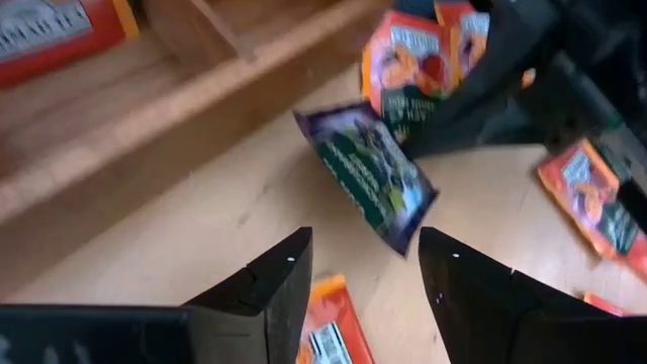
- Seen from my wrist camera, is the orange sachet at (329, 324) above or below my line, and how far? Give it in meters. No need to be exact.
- 0.04 metres down
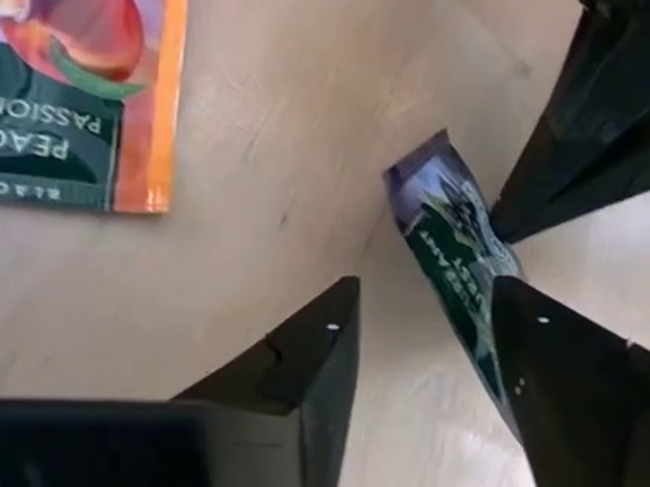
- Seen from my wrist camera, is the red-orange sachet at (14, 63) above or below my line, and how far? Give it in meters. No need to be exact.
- 0.05 metres up
